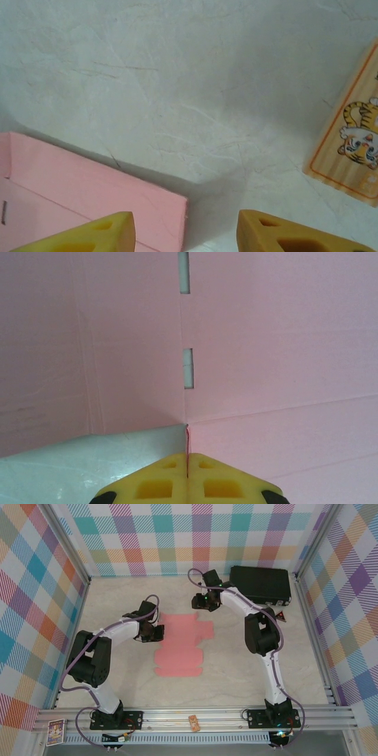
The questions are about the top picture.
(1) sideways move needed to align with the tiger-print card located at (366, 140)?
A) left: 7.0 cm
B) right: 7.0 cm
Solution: B)
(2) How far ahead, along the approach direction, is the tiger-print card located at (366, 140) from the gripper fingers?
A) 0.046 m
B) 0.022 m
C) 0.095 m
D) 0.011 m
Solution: B)
